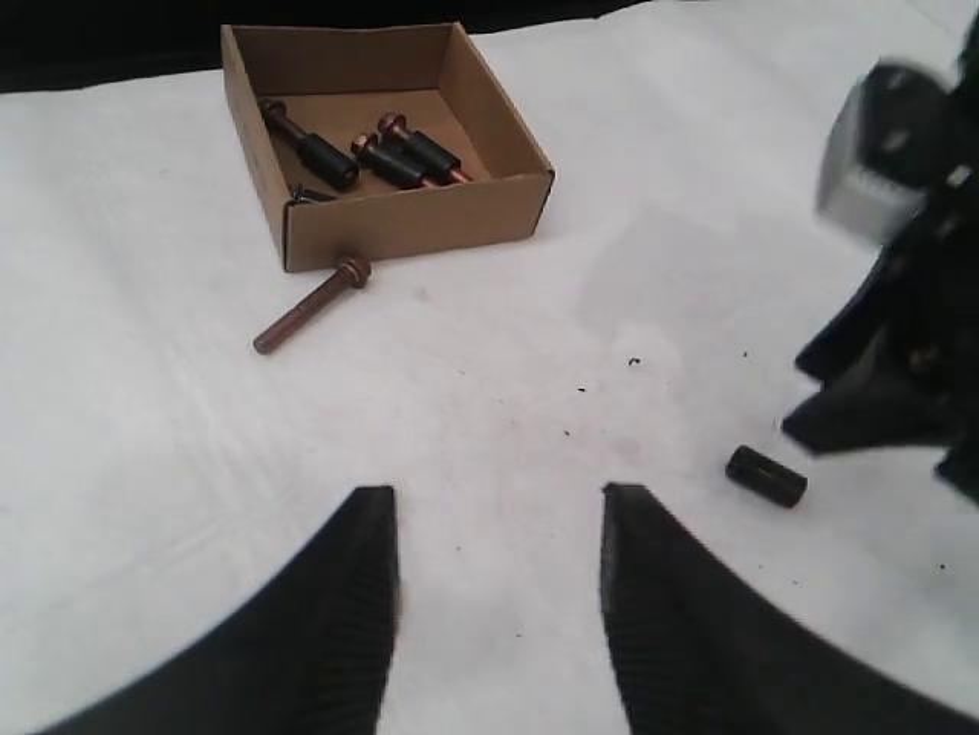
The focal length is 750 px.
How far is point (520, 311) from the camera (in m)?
0.411
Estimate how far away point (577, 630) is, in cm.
30.8
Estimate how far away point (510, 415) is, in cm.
36.7
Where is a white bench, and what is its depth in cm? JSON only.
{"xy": [155, 490], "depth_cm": 30.7}
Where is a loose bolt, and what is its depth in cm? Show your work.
Position in the image: (314, 307)
Edges: (262, 354), (365, 262)
Size in pixels = √((365 - 262)² + (354 - 262)²) = 138 px
Physical size ≈ 7.0 cm
Depth = focal length · physical size / size in pixels = 750 · 7.0 / 138 = 38.0 cm
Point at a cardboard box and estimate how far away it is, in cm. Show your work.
Position in the image: (415, 222)
Edges: (244, 151), (516, 113)
Size in pixels = √((516 - 244)² + (151 - 113)²) = 275 px
Physical size ≈ 15.3 cm
Depth = focal length · physical size / size in pixels = 750 · 15.3 / 275 = 41.7 cm
